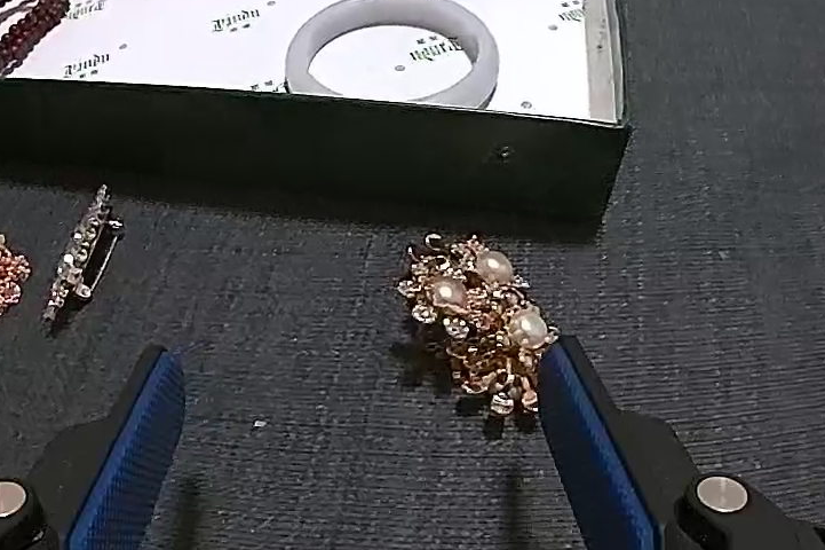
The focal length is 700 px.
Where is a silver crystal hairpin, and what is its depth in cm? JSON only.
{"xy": [81, 265], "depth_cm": 17.5}
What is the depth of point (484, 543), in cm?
12.9
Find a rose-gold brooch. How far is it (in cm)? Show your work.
Location: (476, 316)
Edge pixels: (437, 354), (527, 292)
Span in pixels = √((527 − 437)² + (354 − 292)²) = 109 px
True span ≈ 2.5 cm
Depth = focal length × true span / span in pixels = 700 × 2.5 / 109 = 16.1 cm
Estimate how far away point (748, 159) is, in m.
0.20
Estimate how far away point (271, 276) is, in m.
0.18
